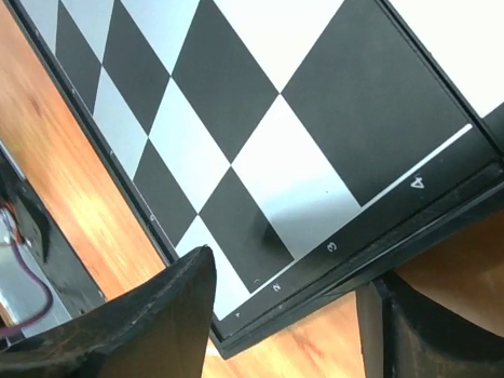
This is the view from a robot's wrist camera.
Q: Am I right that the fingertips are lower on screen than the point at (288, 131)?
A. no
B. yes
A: B
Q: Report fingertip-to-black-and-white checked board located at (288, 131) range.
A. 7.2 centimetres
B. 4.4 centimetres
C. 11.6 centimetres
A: B
